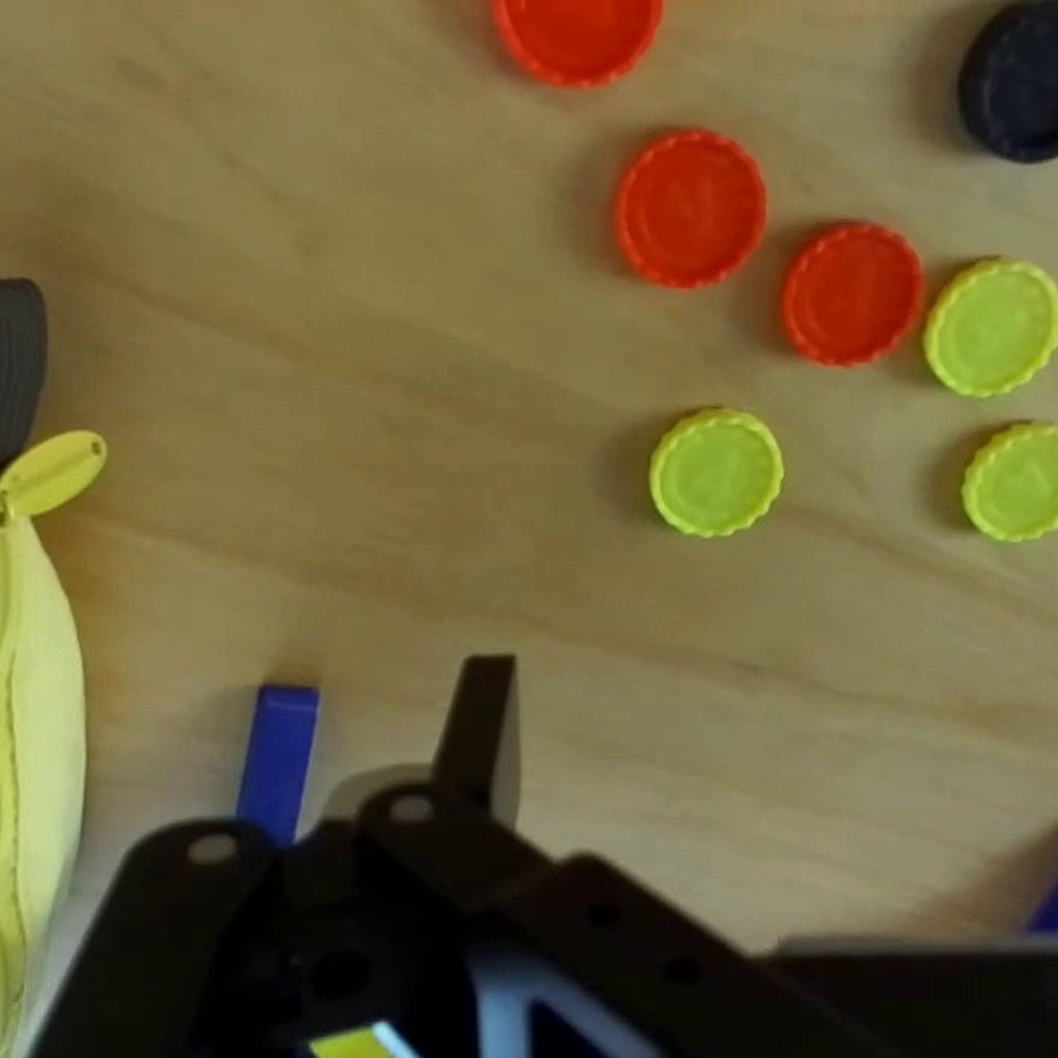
(1) If this photo were placed immediately to the left of another photo, would the yellow disc near (996,325) be closer to the join than to this photo's outer edge?
Solution: yes
(2) Which way should the yellow disc near (996,325) slide to get closer to the centre of the photo, right or left?
Solution: left
